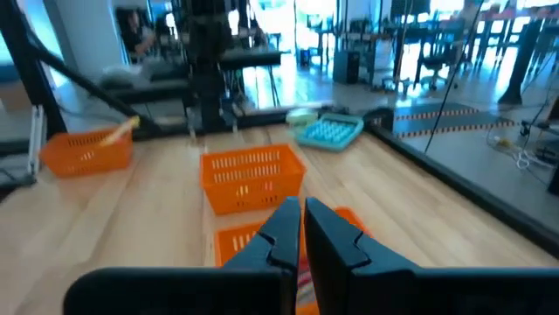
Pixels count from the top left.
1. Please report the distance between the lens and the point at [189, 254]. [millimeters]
About 344 mm
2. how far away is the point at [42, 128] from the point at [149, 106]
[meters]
About 0.473 m
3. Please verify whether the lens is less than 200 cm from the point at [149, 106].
Yes
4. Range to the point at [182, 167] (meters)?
About 0.558 m
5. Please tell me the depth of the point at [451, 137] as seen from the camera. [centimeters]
About 281.0 cm
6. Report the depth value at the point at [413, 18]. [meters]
About 3.845 m
